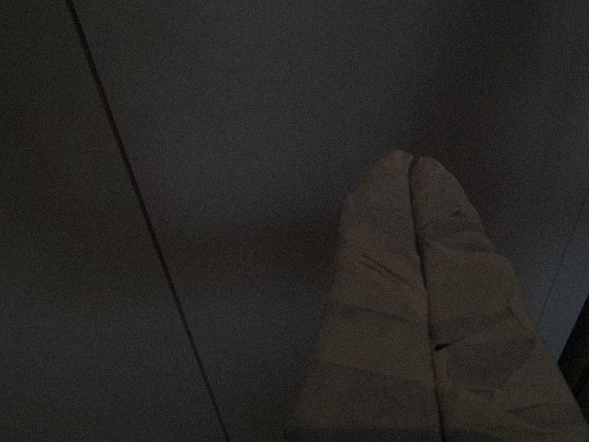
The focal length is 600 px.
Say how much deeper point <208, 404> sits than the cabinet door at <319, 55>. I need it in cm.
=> 34 centimetres
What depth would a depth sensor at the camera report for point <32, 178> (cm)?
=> 49 centimetres
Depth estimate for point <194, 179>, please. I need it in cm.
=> 52 centimetres
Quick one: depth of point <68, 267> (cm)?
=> 57 centimetres
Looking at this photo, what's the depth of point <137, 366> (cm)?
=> 70 centimetres
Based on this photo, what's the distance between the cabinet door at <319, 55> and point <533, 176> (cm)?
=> 28 centimetres
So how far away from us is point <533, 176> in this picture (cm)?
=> 59 centimetres
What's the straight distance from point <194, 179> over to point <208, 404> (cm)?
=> 39 centimetres
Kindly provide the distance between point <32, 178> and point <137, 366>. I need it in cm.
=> 29 centimetres
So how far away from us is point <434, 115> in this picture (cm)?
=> 52 centimetres
